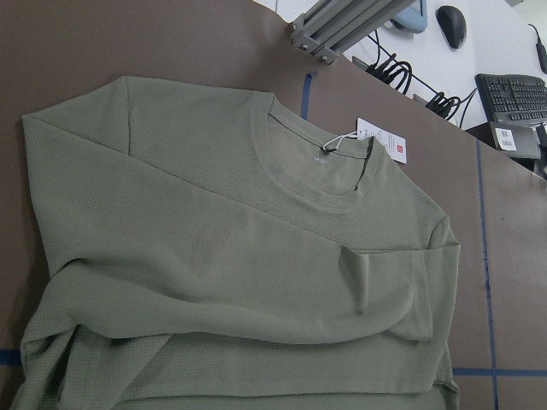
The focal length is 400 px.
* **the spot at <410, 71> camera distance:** 661 millimetres
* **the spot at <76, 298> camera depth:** 286 millimetres
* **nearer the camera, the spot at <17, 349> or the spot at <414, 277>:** the spot at <17, 349>
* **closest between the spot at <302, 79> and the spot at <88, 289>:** the spot at <88, 289>
